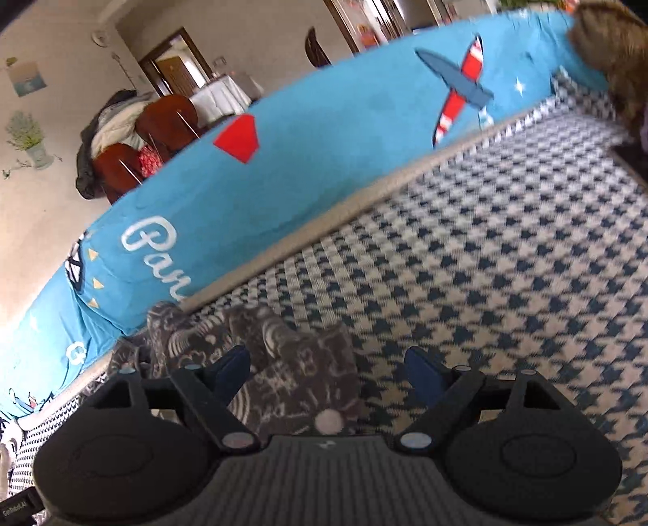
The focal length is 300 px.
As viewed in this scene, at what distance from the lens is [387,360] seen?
214 mm

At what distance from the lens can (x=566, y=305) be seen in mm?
165

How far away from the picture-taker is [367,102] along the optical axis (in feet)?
1.106

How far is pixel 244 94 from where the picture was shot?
5.240 ft

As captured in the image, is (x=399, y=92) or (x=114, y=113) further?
(x=114, y=113)

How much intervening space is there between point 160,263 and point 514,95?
0.589 metres

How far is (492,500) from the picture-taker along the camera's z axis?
0.115 ft

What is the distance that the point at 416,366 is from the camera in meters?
0.112

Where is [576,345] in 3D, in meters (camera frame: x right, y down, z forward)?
(0.165, 0.043, 0.145)

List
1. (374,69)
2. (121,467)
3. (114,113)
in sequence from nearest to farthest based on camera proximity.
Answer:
(121,467) → (374,69) → (114,113)

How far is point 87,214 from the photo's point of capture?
138.0 cm

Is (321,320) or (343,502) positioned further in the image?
(321,320)

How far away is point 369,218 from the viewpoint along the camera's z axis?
0.340 meters

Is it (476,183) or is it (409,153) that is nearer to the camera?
(476,183)

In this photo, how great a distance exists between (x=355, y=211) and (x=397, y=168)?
8.7cm

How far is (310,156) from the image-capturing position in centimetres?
35.4

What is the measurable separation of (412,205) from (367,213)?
0.188 feet

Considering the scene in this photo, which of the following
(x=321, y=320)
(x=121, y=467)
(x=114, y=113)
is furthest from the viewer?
(x=114, y=113)

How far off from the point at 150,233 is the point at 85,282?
15.7 cm

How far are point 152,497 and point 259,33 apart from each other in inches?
166.41

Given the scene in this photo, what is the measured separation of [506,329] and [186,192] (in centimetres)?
38.1

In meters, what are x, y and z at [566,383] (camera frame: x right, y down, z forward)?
(0.150, 0.064, 0.135)

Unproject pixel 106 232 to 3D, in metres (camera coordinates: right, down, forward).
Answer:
(-0.325, -0.070, 0.356)
